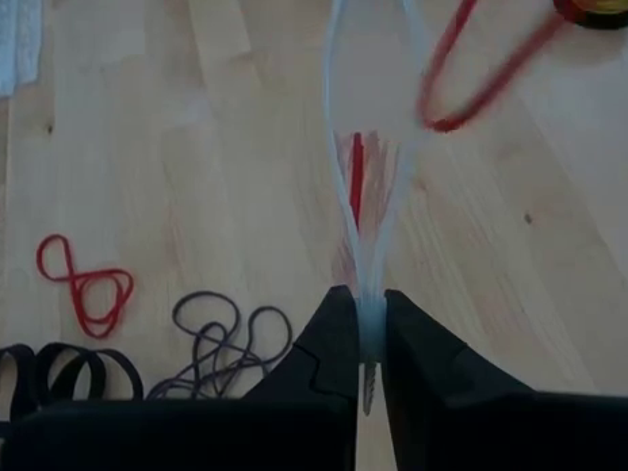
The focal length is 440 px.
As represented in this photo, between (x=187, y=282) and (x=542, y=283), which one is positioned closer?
(x=542, y=283)

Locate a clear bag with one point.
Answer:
[372,192]

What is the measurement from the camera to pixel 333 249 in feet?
0.92

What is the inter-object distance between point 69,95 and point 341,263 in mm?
276

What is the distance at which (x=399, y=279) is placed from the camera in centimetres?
26.8

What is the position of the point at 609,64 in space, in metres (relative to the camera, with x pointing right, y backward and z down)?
(0.207, -0.302, -0.120)

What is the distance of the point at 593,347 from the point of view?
237 mm

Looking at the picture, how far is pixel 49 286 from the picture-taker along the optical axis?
0.30m

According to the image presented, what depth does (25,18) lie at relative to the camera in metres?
0.41

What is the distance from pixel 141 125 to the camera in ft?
1.13

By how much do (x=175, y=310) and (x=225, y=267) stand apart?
42mm

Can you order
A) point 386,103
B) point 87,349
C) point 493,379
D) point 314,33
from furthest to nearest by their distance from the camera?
point 314,33, point 386,103, point 87,349, point 493,379

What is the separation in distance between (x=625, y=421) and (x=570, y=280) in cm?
25.2

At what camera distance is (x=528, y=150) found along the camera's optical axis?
286 millimetres

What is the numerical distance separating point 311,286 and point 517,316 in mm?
121

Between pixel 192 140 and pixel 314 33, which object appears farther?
pixel 314 33

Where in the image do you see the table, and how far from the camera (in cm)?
(221, 150), 32.3 cm

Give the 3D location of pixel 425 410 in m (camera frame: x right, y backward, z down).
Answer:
(0.016, -0.062, 0.025)

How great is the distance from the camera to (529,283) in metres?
0.26
